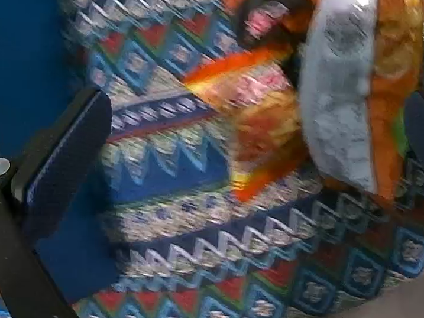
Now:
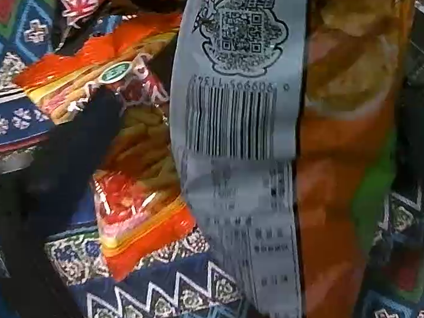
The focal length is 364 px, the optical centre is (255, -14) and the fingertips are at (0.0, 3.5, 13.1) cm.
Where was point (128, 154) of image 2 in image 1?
[267, 115]
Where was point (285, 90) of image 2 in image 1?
[365, 62]
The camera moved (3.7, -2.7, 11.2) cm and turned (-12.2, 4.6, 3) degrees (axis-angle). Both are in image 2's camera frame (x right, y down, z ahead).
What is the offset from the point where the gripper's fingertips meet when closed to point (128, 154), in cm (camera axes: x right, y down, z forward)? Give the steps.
Same point in image 1: (267, 115)
Lens distortion: too large to triangulate
Depth ≈ 11.4 cm
Right of the camera ≈ -4.5 cm
Down from the camera ≈ 6.0 cm
Offset = (right, down, depth) - fingertips = (-4.5, 6.0, 11.4) - (0.0, 3.5, 13.1) = (-4.5, 2.5, -1.7) cm
Would the fingertips close on that exact spot? no
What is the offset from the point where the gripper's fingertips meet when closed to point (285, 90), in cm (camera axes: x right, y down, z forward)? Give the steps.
Same point in image 1: (365, 62)
Lens distortion: small
Corrected for the turn = (365, 62) rotated by (12.2, -4.6, -3) degrees = (334, -22)
Disparity in y = -22 - 90 = -112 px
Pixels from centre = -22 - (-14) = -8 px
Depth = (focal length × move down - pixels from centre × move ahead) / disparity = (364 × (-2.7) - (-8) × 11.2) / (-112) = (-982.8 - (-89.6)) / (-112) = -893.2 / (-112) = 8.0 cm
Right of the camera = (x - centre x) × depth / focal length = (285 - 255) × 8.0 / 364 = 0.7 cm
Down from the camera = (y - centre y) × depth / focal length = (90 - (-14)) × 8.0 / 364 = 2.3 cm
Offset = (right, down, depth) - fingertips = (0.7, 2.3, 8.0) - (0.0, 3.5, 13.1) = (0.7, -1.2, -5.1) cm
Would the fingertips close on that exact spot? no
